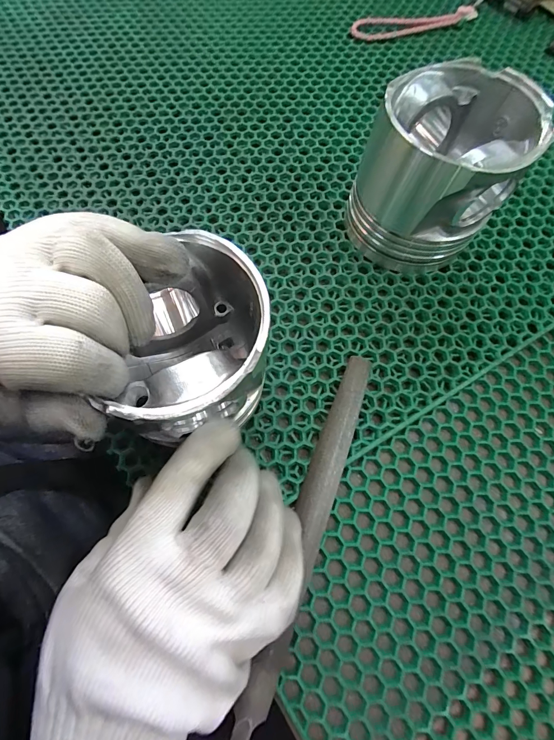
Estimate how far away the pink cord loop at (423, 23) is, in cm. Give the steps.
Endpoints: (348, 33), (477, 13)
True span ≈ 13.5 cm
Apparent span = √((477 − 348)² + (33 − 13)²) = 131 px
Focal length ≈ 350 px
Depth = focal length × true span / apparent span = 350 × 13.5 / 131 = 36.1 cm
